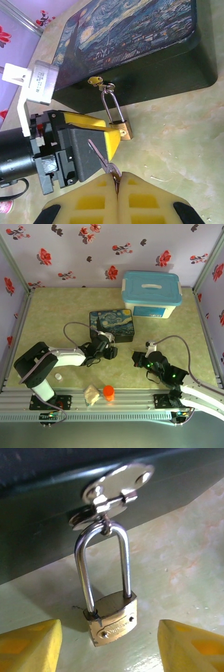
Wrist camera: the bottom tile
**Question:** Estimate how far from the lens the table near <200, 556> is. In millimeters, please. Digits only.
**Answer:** 155

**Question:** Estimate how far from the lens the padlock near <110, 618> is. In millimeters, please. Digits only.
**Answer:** 93

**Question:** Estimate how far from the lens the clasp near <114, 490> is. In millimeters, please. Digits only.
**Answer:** 52

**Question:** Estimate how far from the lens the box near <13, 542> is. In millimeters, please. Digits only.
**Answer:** 60

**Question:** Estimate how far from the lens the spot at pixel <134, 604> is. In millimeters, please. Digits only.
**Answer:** 100

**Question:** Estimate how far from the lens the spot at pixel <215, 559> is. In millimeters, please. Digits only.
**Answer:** 159

